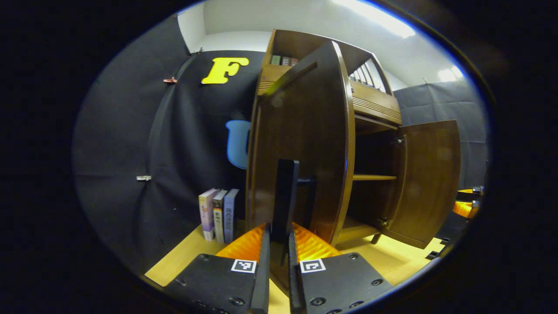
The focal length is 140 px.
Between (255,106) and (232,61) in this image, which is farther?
(232,61)

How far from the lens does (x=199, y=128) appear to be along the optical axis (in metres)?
0.722

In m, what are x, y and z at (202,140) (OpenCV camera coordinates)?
(-0.446, -0.128, 0.729)

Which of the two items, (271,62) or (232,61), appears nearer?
(271,62)

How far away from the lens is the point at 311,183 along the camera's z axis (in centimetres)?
15.2

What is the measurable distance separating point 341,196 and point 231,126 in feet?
2.548

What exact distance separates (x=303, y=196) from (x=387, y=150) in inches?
22.05

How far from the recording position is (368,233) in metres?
0.416

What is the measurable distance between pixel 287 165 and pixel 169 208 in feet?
3.161

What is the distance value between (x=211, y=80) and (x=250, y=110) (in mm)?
396

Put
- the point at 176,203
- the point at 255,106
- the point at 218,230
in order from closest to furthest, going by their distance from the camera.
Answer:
1. the point at 255,106
2. the point at 218,230
3. the point at 176,203

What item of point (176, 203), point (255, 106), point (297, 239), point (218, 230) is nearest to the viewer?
point (297, 239)

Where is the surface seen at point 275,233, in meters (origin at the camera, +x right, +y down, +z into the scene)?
(-0.002, 0.075, 0.110)

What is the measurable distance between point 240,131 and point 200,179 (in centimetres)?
40.4

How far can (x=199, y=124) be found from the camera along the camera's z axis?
71.9 cm

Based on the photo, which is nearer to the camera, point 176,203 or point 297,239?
point 297,239

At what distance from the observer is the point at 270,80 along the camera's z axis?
0.357m

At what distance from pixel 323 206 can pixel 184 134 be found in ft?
2.813

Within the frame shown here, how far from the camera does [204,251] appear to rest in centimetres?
36.8

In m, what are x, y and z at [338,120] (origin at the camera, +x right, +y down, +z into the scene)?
(0.062, -0.046, 0.129)

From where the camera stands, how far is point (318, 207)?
0.142 meters

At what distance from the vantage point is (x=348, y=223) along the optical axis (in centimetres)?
54.5

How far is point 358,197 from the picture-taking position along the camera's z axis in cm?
64.6
